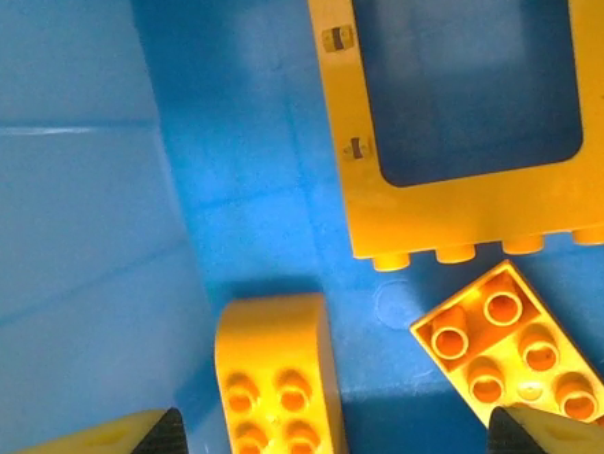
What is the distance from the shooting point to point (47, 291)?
11.9 cm

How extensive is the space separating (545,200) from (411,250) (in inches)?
1.25

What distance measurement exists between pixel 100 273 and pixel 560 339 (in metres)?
0.12

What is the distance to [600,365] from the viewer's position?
0.482 ft

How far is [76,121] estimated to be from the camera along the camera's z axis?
137 mm

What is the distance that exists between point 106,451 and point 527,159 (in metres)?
0.12

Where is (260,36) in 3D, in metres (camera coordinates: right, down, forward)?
(-0.012, -0.055, 0.157)

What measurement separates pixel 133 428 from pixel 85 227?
0.217 ft

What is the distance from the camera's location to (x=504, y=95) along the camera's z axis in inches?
5.52

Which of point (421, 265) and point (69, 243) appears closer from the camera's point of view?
point (69, 243)

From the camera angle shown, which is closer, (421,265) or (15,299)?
(15,299)

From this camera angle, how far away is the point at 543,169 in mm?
115

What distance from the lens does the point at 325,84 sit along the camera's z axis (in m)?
0.12

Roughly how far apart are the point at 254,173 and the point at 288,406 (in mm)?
70

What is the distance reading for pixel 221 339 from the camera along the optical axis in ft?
0.53

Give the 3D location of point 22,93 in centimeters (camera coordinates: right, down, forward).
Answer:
(-6.3, -3.0, 12.3)

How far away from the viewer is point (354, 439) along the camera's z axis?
0.566ft

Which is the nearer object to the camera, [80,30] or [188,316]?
[80,30]

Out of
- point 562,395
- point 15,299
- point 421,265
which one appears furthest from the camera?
point 421,265

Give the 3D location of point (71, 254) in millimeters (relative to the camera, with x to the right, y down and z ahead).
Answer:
(-54, 6, 128)

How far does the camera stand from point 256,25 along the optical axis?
0.16 meters

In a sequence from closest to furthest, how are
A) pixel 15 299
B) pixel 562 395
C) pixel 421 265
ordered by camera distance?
pixel 15 299 < pixel 562 395 < pixel 421 265
